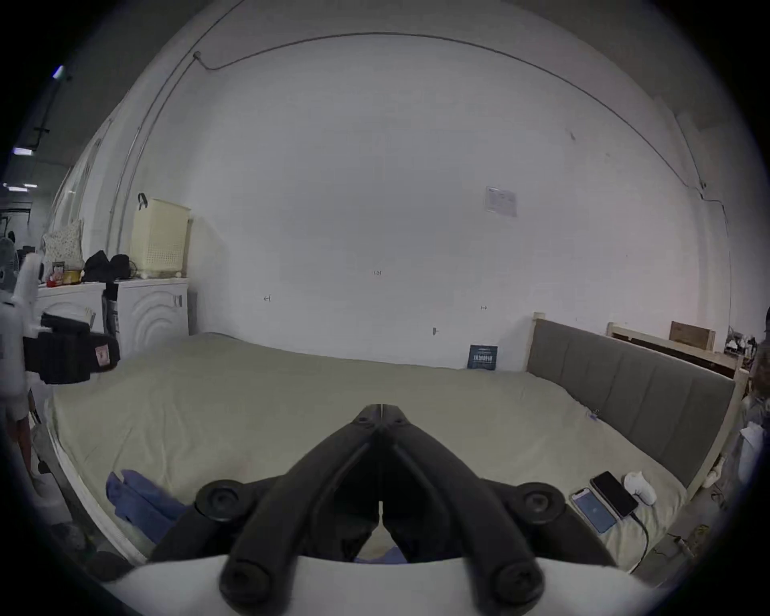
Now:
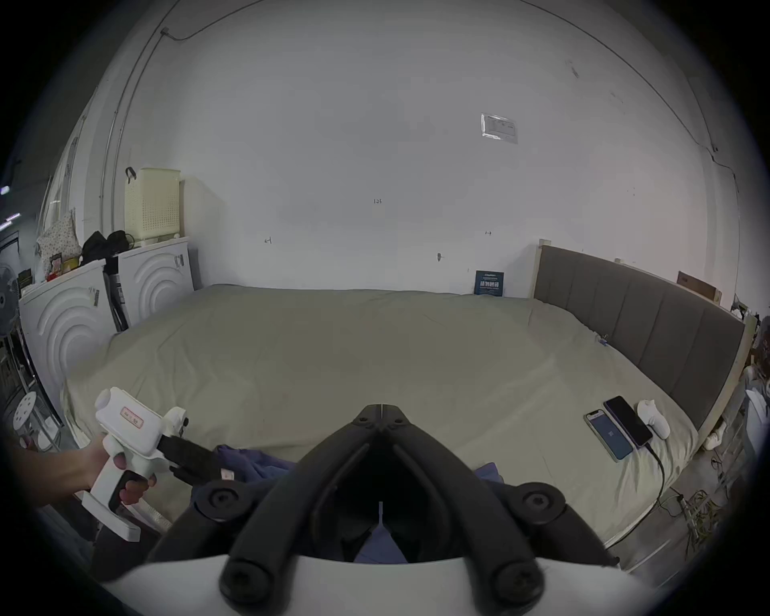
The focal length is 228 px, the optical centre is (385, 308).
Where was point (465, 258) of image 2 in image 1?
[460, 332]
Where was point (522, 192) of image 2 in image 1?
[518, 266]
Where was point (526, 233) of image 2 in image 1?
[521, 306]
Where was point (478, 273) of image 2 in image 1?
[472, 347]
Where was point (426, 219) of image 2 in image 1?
[425, 293]
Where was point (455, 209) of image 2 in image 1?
[453, 284]
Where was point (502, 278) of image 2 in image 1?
[495, 352]
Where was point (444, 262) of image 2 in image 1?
[439, 336]
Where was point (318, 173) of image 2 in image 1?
[323, 238]
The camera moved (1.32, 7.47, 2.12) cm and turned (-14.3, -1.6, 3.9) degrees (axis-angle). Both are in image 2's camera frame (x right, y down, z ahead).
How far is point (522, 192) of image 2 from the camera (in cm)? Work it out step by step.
Same point in image 1: (518, 266)
Lens distortion: too large to triangulate
Depth ≈ 102.3 cm
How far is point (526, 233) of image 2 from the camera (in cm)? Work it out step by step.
Same point in image 1: (521, 306)
Lens distortion: too large to triangulate
Depth ≈ 110.0 cm
